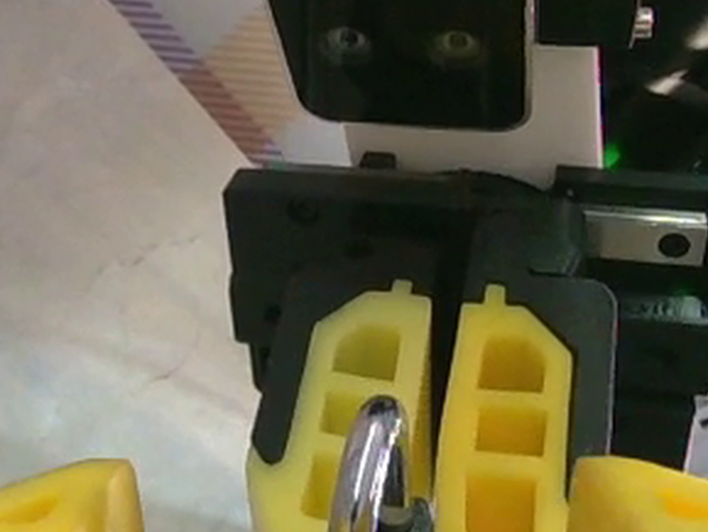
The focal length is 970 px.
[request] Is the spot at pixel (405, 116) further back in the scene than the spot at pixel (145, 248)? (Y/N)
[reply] N
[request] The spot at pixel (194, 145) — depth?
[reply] 67.2 centimetres
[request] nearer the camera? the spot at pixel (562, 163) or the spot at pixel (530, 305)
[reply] the spot at pixel (530, 305)
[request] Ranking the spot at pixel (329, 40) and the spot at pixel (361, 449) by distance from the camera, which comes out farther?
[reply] the spot at pixel (329, 40)
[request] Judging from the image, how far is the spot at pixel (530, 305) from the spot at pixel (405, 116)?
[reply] 3.9 centimetres
